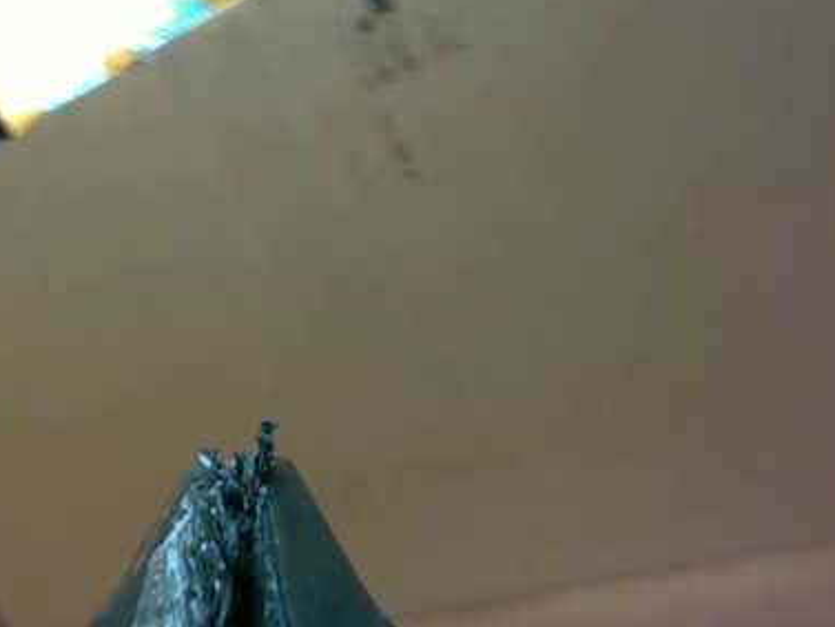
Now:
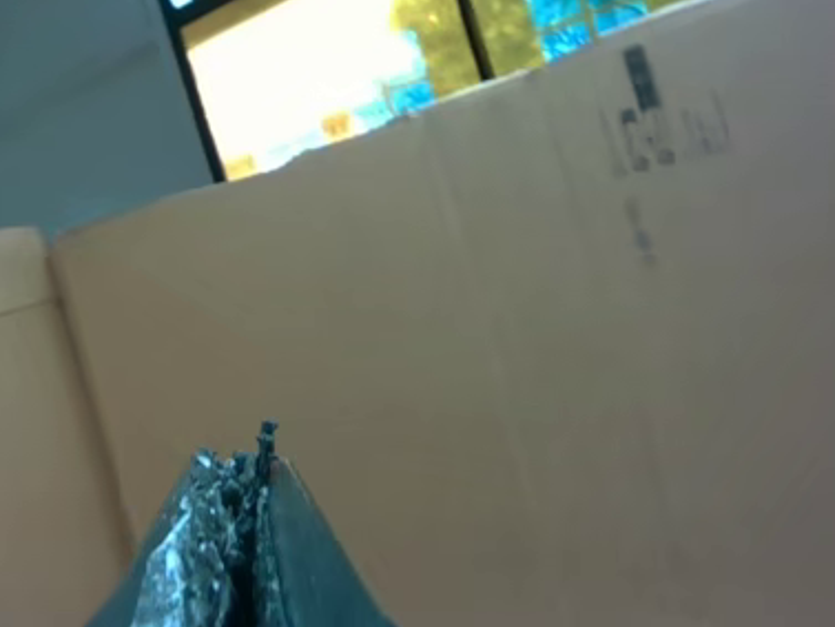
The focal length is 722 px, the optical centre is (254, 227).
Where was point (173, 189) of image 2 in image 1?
out of view
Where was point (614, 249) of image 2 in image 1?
[376, 166]
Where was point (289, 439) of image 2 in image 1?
[98, 425]
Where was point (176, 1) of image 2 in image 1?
out of view
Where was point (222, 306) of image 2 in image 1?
out of view
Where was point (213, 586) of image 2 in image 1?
on the gripper
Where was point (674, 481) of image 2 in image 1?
[469, 381]
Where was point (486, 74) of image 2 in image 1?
out of view
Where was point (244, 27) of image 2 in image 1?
out of view
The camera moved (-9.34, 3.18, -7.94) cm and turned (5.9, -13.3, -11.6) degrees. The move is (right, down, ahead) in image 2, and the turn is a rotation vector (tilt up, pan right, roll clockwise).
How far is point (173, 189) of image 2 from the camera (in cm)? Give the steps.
Match in image 1: out of view, so can't triangulate
Depth by eye ≈ 333.3 cm
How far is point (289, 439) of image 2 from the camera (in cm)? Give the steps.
Match in image 1: (98, 425)
Lens distortion: small
Corrected for the turn = (98, 425) rotated by (-5.9, 13.3, 11.6) degrees = (221, 481)
Shift in x = 221 − 289 = -68 px
Pixels from centre = 221 − 254 = -33 px
Depth = (focal length × move right − pixels from centre × move ahead) ÷ shift = (722 × (-9.34) − (-33) × (-7.94)) ÷ (-68) = (-6743.48 − 262.02) ÷ (-68) = -7005.5 ÷ (-68) = 103.0 cm
